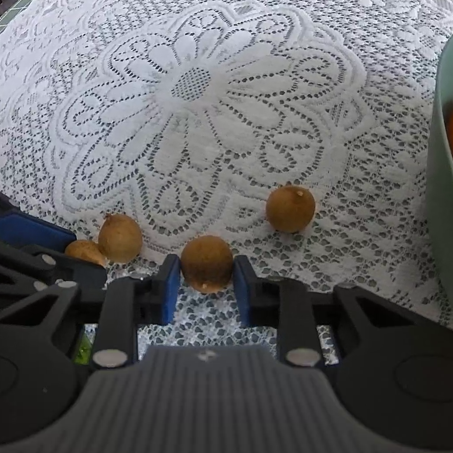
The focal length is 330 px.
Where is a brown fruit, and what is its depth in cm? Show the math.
Location: (206, 257)
Edges: (206, 235), (206, 293)
Size in the image = 293 - 235 = 58 px
Real size ~ 2.7 cm
Distance = focal length * real size / size in the image = 330 * 2.7 / 58 = 15.4 cm
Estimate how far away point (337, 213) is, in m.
0.17
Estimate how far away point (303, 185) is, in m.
0.19
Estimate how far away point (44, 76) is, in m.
0.32
